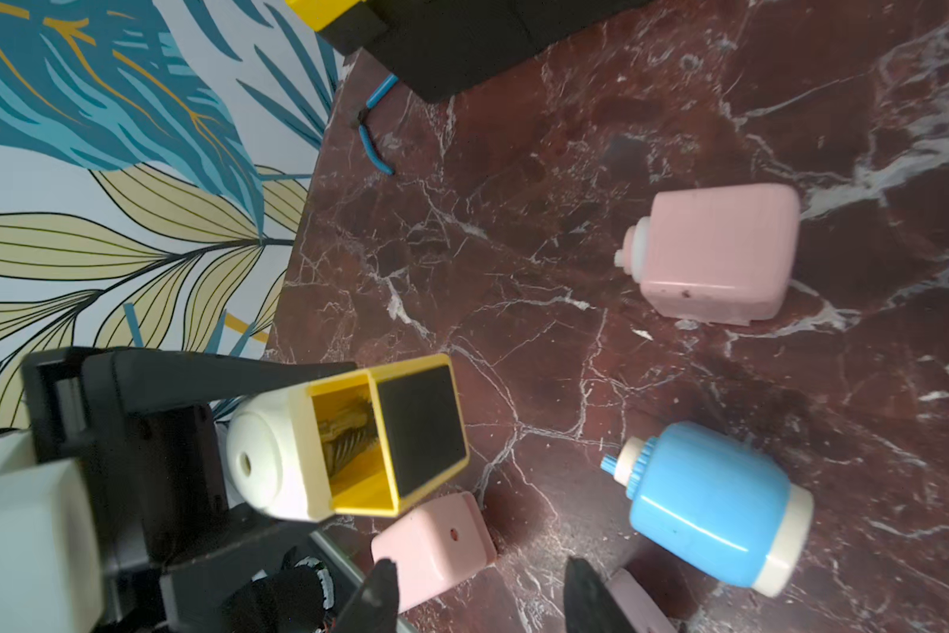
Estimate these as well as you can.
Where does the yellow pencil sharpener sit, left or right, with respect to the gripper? Left.
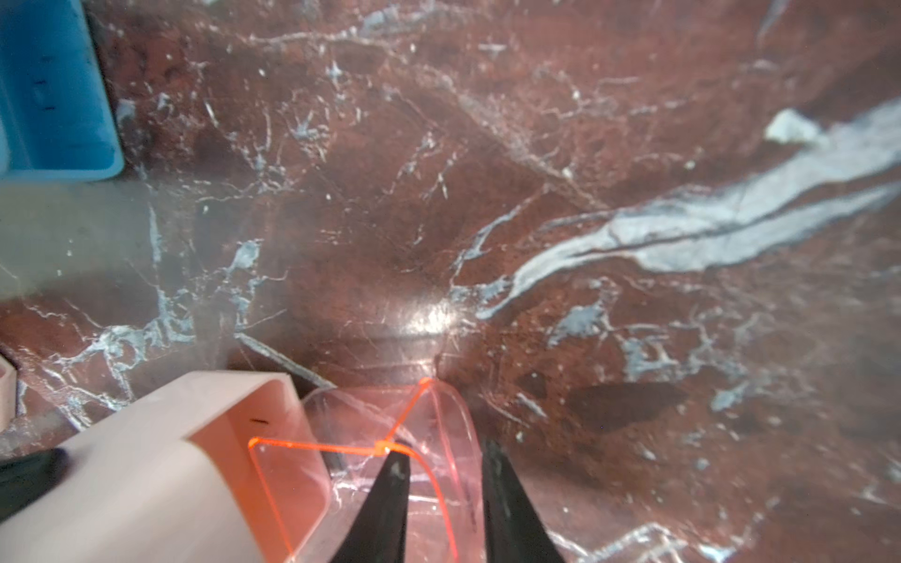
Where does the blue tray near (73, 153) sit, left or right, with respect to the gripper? Left.
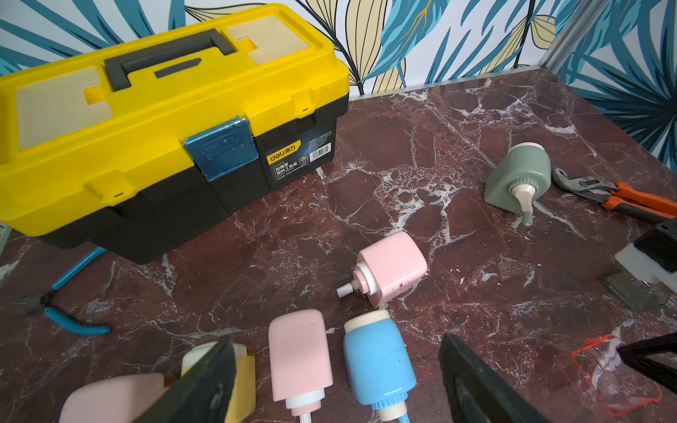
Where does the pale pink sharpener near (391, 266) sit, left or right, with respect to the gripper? Right.
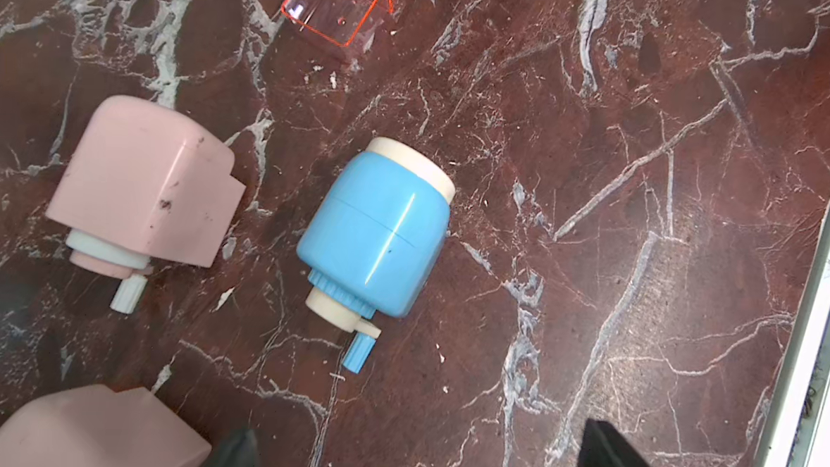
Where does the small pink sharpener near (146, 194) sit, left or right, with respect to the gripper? Left.
